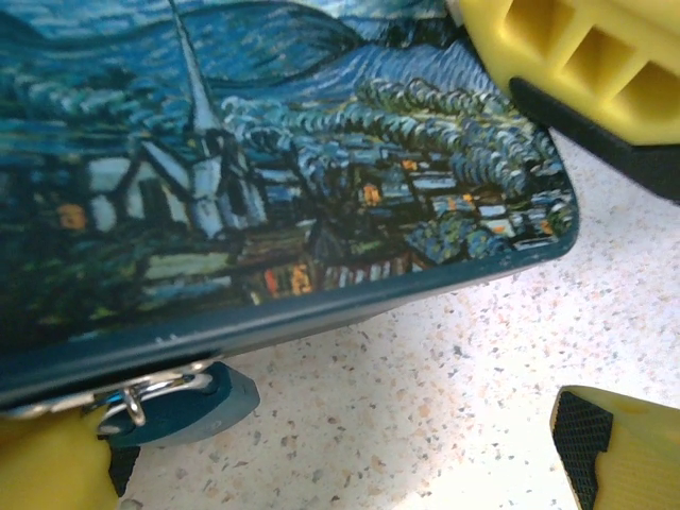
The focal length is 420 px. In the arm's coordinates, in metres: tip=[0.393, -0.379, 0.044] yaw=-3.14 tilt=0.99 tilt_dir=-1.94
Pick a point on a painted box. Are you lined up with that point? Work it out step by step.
Painted box: at (299, 181)
Going straight down, the gripper lands at: (294, 412)
Gap right in the picture ≈ -0.033 m
Gap up in the picture ≈ 0.022 m
Picture right, in the arm's axes = (cos(yaw), sin(yaw)) = (cos(-3.14), sin(-3.14)) = (-1.000, -0.002)
Picture up, in the arm's axes = (-sin(yaw), cos(yaw)) = (0.002, -1.000)
Move = gap right * picture right + gap up * picture up = -0.033 * (-1.000, -0.002) + 0.022 * (0.002, -1.000) = (0.033, -0.022) m
Goal = tip + move = (0.393, -0.379) + (0.033, -0.022) = (0.426, -0.401) m
Length of the move = sqrt(0.033^2 + (-0.022)^2) = 0.040 m
Lined up (within 0.02 m)? 0.040 >= 0.02, so no
